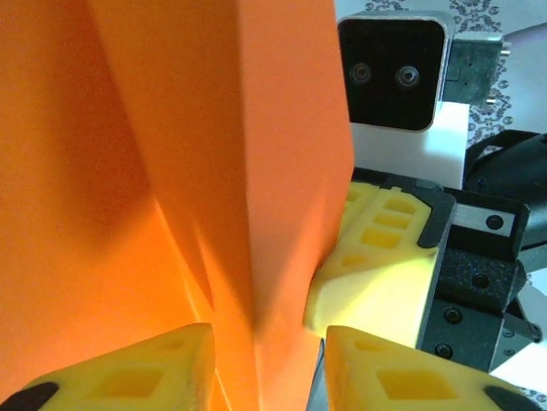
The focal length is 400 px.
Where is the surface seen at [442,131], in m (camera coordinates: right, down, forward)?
(0.069, -0.030, 0.162)

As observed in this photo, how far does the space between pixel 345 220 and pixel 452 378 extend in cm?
6.3

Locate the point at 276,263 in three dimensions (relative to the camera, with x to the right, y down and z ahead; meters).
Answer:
(0.000, 0.011, 0.080)

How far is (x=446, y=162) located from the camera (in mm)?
169

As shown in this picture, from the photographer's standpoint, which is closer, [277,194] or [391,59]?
[277,194]

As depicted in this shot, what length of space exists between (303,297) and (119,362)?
44mm

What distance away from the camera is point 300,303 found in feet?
0.32

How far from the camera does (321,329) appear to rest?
101 millimetres

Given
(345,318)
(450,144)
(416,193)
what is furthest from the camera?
(450,144)

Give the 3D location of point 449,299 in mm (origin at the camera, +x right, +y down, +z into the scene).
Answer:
(70, 37, 158)

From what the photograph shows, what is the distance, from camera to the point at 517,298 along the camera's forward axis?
0.27m

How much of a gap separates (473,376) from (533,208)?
17.3 centimetres

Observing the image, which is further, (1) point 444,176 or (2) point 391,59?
(1) point 444,176

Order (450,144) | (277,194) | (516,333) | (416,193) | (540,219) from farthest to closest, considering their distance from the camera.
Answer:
(516,333) > (540,219) > (450,144) > (416,193) > (277,194)

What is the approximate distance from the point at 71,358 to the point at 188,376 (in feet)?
0.16

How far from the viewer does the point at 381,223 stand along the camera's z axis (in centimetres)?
12.8

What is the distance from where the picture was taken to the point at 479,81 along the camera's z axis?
146 mm

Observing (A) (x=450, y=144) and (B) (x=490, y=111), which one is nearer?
(A) (x=450, y=144)

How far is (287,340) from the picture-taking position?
0.313 feet

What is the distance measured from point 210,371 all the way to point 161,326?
0.102ft

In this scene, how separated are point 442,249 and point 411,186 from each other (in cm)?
3.3

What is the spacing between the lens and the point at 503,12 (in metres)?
0.63

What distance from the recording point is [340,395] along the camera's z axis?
77 mm
